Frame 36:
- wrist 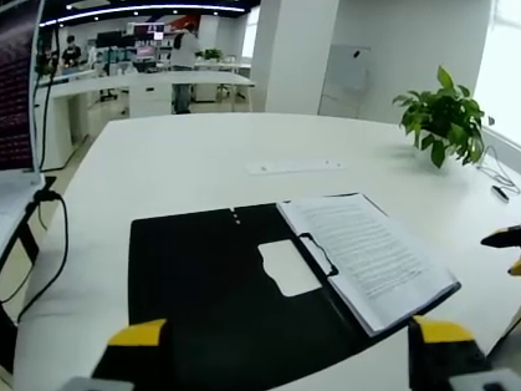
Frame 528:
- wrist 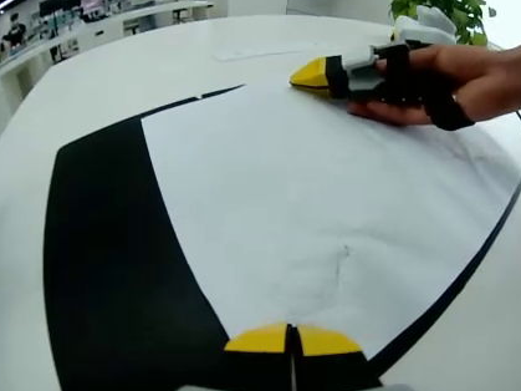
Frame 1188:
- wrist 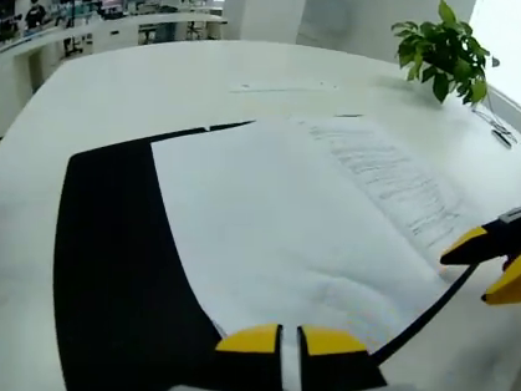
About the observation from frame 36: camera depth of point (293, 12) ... 2.4 metres
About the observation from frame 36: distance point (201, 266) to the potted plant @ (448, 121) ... 0.9 metres
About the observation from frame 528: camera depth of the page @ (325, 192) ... 0.2 metres
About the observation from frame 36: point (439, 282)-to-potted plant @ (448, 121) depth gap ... 0.4 metres
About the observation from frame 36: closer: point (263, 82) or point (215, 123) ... Point (215, 123)
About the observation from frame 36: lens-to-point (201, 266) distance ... 0.4 metres
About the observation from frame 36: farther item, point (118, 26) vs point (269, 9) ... Point (118, 26)
